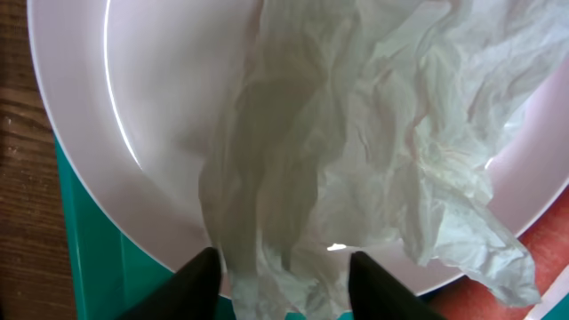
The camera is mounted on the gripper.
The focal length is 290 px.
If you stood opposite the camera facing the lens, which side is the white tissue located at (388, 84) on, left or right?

Left

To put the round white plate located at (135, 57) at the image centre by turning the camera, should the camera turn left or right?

Left

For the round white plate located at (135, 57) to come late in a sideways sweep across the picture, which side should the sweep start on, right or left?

Right

